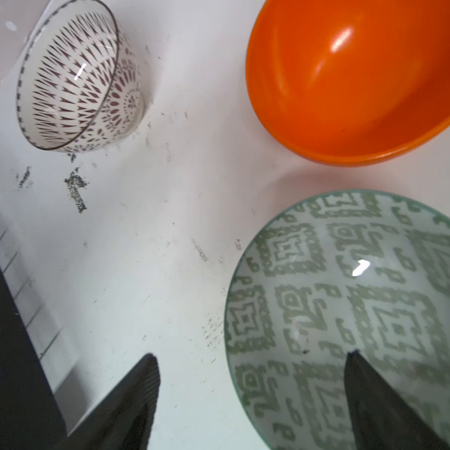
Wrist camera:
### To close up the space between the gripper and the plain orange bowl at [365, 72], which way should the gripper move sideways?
Right

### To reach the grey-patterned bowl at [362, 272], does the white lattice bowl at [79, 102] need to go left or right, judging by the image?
Right

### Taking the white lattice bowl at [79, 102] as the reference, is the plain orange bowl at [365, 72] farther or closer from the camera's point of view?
Closer

